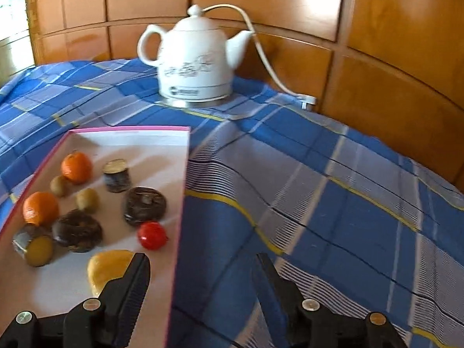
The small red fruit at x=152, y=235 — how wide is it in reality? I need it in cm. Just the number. 2.4
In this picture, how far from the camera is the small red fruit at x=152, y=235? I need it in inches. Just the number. 8.0
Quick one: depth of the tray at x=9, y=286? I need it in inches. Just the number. 6.7
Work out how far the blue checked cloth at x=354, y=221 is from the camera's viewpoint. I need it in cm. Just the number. 25.2
